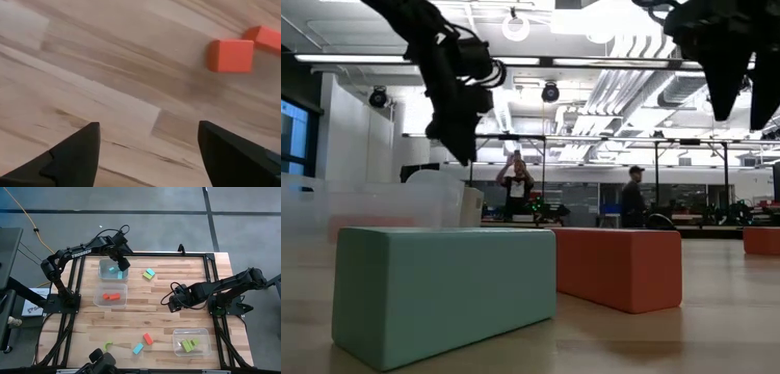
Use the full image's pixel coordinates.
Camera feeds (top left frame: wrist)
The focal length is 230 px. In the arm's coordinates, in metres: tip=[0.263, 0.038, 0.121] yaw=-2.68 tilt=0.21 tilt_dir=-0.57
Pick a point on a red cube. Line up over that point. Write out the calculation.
Red cube: at (230, 55)
Spot straight below the gripper: (154, 86)
Error right in the picture ≈ 0.067 m
Error up in the picture ≈ 0.034 m
Picture right, in the arm's axes = (cos(yaw), sin(yaw)) = (cos(-2.68), sin(-2.68)) = (-0.895, -0.445)
Picture up, in the arm's axes = (-sin(yaw), cos(yaw)) = (0.445, -0.895)
Move = error right * picture right + error up * picture up = 0.067 * (-0.895, -0.445) + 0.034 * (0.445, -0.895) = (-0.045, -0.060) m
New position = tip + move = (0.263, 0.038) + (-0.045, -0.060) = (0.218, -0.022) m
Length of the move = sqrt((-0.045)^2 + (-0.060)^2) = 0.075 m
Already lined up (within 0.02 m)? 0.075 >= 0.02, so no
